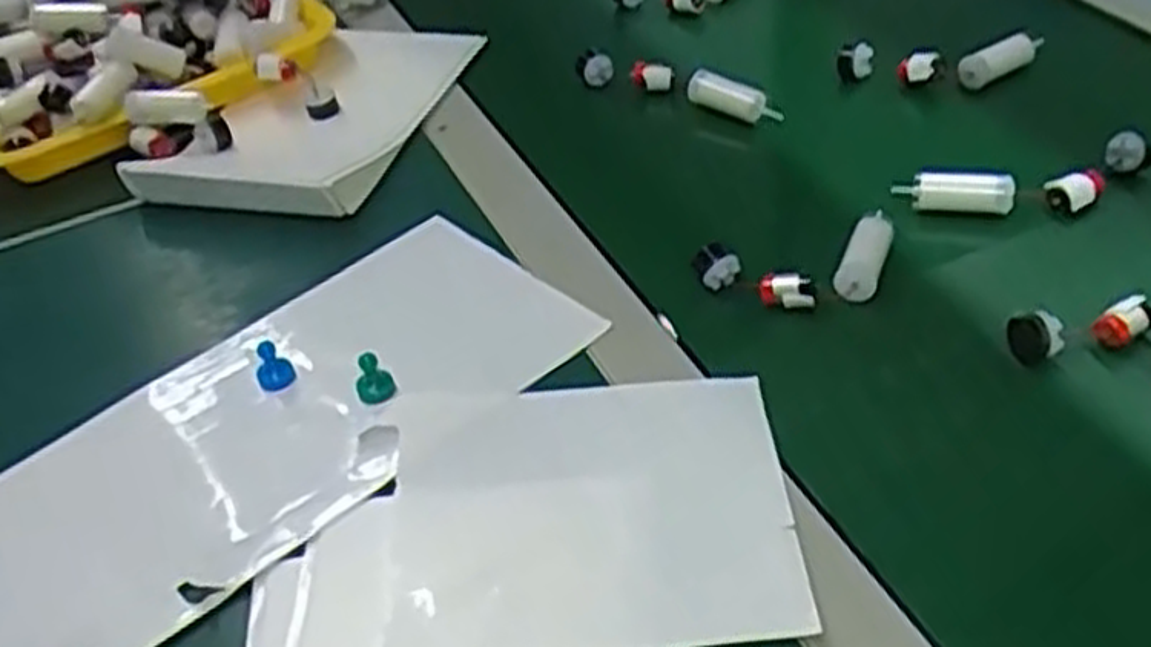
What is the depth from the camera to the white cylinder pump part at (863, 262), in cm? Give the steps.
Opposite edges: (882, 212), (845, 301)
Real span across the line of sight ~ 5.0 cm
Apparent span = sqrt((882 - 845)**2 + (301 - 212)**2) = 96 px
Focal length ~ 1120 px
Depth = focal length * real span / apparent span = 1120 * 5.0 / 96 = 58.3 cm
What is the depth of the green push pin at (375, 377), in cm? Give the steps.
Opposite edges: (372, 352), (372, 405)
Real span across the line of sight ~ 2.6 cm
Apparent span = 405 - 352 = 53 px
Depth = focal length * real span / apparent span = 1120 * 2.6 / 53 = 54.9 cm
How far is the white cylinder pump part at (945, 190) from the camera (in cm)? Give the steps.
Opposite edges: (890, 189), (1015, 194)
Real span across the line of sight ~ 6.9 cm
Apparent span = sqrt((1015 - 890)**2 + (194 - 189)**2) = 125 px
Depth = focal length * real span / apparent span = 1120 * 6.9 / 125 = 61.8 cm
